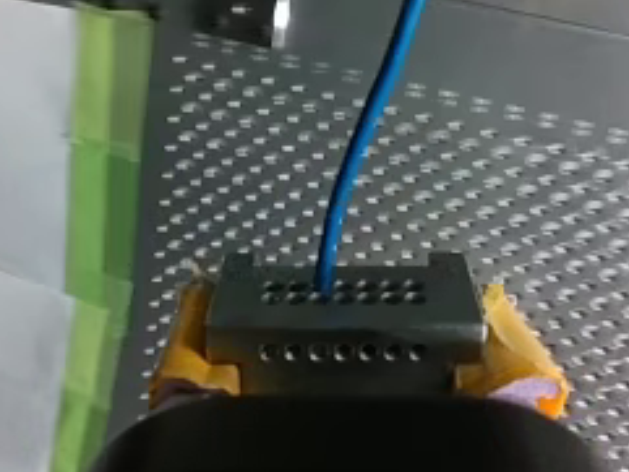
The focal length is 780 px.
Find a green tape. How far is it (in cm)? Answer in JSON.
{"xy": [113, 32], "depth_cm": 51.0}
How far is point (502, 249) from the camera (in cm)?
49.6
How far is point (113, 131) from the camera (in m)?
0.533
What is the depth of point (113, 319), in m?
0.583
